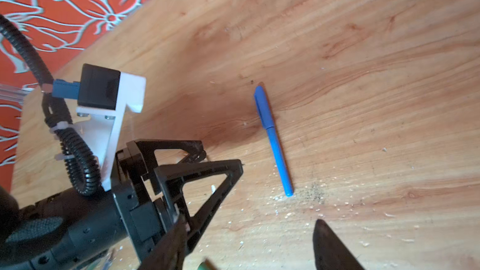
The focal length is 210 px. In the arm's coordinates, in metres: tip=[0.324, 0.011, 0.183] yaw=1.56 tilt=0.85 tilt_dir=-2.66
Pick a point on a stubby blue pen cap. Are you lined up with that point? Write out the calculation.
Stubby blue pen cap: at (263, 108)
Where the gripper would land if it went straight down: (316, 193)
Error right in the image ≈ -0.058 m
Error up in the image ≈ 0.099 m
Image right, in the arm's axes = (cos(yaw), sin(yaw)) = (cos(1.56), sin(1.56)) = (0.011, 1.000)
Image up, in the arm's axes = (-sin(yaw), cos(yaw)) = (-1.000, 0.011)
Move = error right × image right + error up × image up = -0.058 × (0.011, 1.000) + 0.099 × (-1.000, 0.011) = (-0.100, -0.057) m
New position = tip + move = (0.324, 0.011) + (-0.100, -0.057) = (0.224, -0.046) m
Distance to move = √((-0.100)² + (-0.057)²) = 0.115 m
Lined up (within 0.02 m)? 0.115 ≥ 0.02, so no
